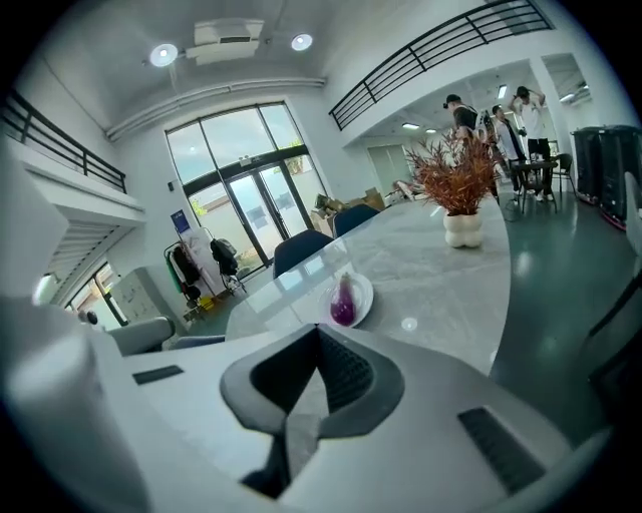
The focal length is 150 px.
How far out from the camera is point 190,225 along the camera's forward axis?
8.694 feet

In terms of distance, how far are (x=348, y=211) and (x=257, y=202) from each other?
3.27 m

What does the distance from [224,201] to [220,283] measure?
193.1 centimetres

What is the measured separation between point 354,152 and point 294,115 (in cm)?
223.5

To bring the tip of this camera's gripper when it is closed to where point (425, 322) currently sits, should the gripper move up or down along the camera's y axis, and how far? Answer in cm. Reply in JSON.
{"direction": "down", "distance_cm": 5.5}

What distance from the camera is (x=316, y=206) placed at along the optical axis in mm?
3757

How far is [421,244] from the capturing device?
0.39 m

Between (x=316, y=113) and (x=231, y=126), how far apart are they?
2.57 meters

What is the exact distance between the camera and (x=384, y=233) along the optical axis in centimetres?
58.8

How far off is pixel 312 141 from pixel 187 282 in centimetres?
463.5

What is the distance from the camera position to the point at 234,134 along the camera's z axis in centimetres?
307.7

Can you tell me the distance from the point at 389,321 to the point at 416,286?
9.9 cm

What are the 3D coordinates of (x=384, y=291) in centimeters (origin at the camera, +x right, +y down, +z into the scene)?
(13.9, 8.2, 30.3)

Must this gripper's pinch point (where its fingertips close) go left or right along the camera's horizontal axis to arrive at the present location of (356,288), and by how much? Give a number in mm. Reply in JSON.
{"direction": "right", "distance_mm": 95}

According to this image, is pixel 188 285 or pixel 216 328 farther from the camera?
pixel 188 285

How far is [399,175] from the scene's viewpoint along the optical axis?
17.508 ft

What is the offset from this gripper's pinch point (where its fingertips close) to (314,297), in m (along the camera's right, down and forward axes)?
(-0.006, 0.067, 0.292)

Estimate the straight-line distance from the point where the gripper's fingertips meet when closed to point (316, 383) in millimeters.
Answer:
157

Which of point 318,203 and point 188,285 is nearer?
point 188,285

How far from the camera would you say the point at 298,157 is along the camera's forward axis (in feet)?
13.11

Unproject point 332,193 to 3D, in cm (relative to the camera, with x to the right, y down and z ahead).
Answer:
(38.2, -169.7, 418.7)

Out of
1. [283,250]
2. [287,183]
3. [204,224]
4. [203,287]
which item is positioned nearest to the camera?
[283,250]

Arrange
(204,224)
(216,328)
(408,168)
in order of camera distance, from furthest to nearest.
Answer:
(408,168) > (204,224) > (216,328)

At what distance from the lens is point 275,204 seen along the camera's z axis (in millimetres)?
3795

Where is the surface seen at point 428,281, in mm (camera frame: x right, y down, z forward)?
(220, 57, 264)

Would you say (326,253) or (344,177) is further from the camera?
(344,177)

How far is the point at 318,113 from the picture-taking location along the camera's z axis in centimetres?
376.4
